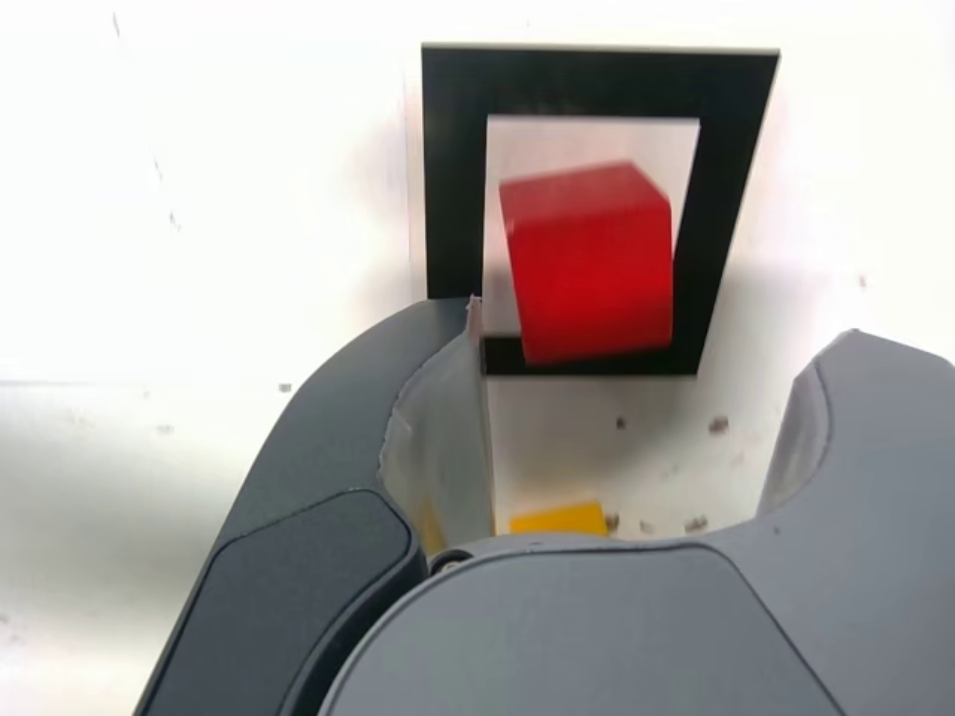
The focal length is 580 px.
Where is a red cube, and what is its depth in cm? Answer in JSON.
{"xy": [588, 230], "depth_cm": 14.1}
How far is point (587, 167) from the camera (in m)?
0.172
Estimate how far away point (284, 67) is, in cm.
15.7
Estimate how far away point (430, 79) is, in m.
0.159
